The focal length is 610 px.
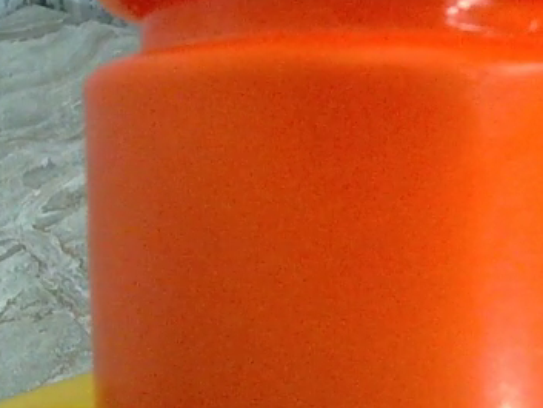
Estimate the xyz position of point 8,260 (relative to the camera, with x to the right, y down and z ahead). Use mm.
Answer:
(-170, 36, 429)

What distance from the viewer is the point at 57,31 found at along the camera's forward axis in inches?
26.38

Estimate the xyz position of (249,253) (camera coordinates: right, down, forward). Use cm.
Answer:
(-0.2, 0.4, 4.8)

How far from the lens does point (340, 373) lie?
0.05 metres

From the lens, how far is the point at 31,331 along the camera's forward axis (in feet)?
1.28

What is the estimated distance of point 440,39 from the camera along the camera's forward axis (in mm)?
46

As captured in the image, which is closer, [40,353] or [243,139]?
[243,139]

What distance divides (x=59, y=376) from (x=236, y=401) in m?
0.35

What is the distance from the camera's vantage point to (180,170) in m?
0.05

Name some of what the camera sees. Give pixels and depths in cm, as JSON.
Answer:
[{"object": "bottle", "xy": [366, 245], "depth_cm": 4.6}]

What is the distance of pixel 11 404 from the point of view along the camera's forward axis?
0.08 metres

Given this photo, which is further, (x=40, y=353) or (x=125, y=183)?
(x=40, y=353)

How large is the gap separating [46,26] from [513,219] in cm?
70.9

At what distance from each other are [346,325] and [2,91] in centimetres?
59.4

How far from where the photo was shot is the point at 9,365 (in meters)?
0.37

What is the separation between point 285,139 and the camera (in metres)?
0.05

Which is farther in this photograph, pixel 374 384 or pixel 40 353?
pixel 40 353
